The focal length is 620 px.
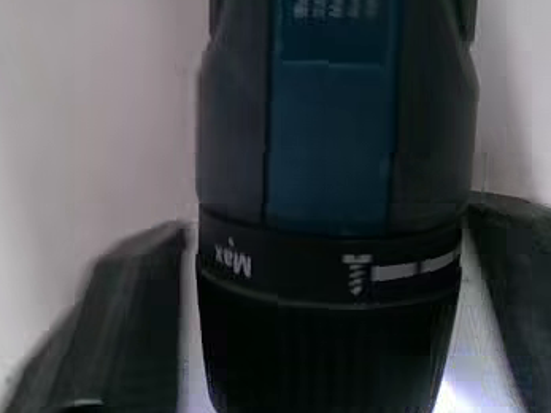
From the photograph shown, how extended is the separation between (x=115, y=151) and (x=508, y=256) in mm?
68

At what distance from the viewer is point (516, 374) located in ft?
0.284

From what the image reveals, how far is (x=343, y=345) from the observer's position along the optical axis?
0.270ft

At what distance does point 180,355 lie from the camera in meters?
0.093

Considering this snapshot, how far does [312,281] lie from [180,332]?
0.025m

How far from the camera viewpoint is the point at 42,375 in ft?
0.226

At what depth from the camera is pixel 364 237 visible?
7.7 centimetres

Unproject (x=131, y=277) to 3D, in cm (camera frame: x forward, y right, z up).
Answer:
(8.3, -1.9, -0.9)

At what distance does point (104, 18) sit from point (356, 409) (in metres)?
0.075

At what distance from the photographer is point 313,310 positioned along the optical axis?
0.265ft

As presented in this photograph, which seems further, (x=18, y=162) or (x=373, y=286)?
(x=18, y=162)

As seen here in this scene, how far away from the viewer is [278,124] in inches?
2.95

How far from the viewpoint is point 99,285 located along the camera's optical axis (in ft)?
0.269

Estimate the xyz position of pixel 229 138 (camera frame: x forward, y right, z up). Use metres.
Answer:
(0.079, -0.006, 0.009)

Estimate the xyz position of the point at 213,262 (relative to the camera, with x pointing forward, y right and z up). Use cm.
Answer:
(8.7, -0.9, -0.8)

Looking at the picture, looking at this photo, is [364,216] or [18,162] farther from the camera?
[18,162]

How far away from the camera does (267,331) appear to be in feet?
0.274

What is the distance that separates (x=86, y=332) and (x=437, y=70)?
5.2cm

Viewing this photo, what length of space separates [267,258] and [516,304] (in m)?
0.035

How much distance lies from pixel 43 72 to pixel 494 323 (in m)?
0.087
